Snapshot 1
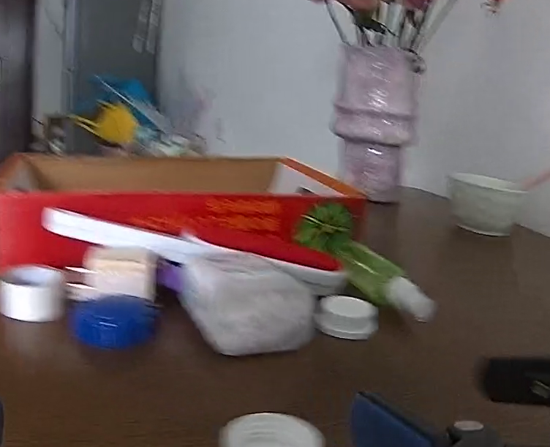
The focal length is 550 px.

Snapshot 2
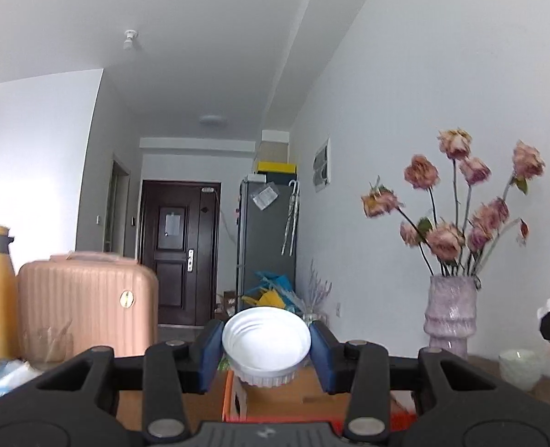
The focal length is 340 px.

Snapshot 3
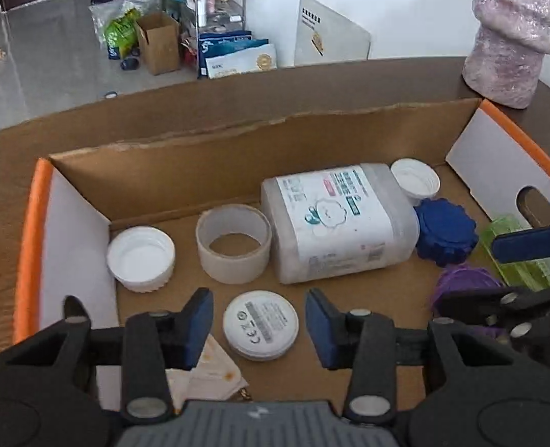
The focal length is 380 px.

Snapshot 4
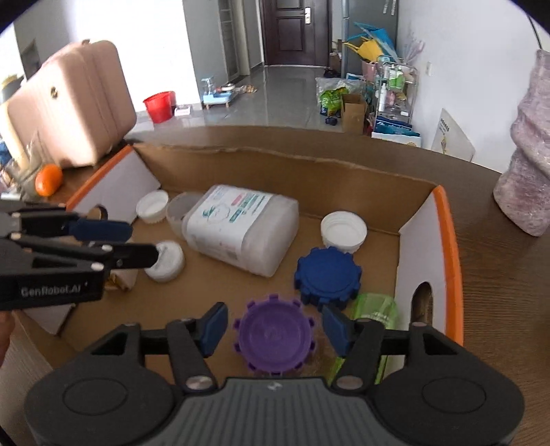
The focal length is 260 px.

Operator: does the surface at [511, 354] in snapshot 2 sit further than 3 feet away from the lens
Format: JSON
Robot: {"result": false}
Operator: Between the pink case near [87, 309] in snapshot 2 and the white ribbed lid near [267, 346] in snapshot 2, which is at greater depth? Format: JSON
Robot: {"result": "pink case"}
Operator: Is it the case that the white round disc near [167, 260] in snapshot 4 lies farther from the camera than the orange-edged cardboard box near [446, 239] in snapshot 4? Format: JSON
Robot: {"result": true}
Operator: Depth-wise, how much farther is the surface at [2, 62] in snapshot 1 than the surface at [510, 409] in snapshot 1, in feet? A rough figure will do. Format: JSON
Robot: {"result_ft": 13}
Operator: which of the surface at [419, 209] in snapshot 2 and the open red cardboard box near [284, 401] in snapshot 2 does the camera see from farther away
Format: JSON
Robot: {"result": "surface at [419, 209] in snapshot 2"}
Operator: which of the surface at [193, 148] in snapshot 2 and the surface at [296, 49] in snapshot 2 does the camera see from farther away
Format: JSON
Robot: {"result": "surface at [193, 148] in snapshot 2"}
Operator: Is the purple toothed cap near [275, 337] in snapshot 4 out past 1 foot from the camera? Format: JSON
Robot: {"result": false}
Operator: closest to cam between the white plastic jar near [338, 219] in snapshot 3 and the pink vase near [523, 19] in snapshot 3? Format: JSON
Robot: {"result": "white plastic jar"}
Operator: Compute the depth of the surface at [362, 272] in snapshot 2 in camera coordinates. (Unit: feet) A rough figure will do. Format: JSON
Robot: {"result_ft": 6}
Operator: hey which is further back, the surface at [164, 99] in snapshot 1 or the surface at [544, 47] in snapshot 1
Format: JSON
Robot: {"result": "surface at [164, 99] in snapshot 1"}
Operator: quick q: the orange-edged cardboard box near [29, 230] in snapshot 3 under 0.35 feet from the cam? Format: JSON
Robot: {"result": false}
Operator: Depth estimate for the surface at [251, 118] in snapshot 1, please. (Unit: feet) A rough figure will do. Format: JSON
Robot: {"result_ft": 6}
